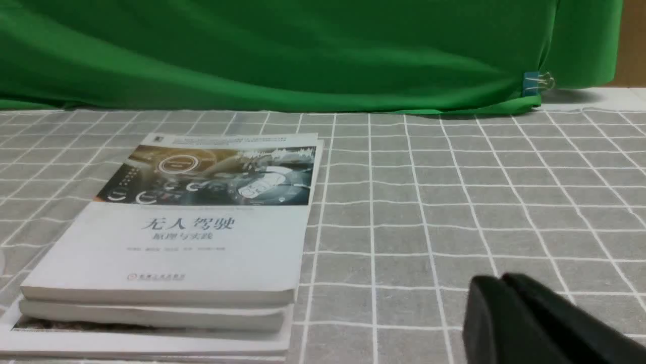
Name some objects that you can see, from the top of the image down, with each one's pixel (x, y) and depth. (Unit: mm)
green cloth: [429, 56]; 605 mm
blue binder clip: [534, 82]; 607 mm
white book: [185, 220]; 367 mm
white book: [268, 318]; 299 mm
white book: [20, 334]; 312 mm

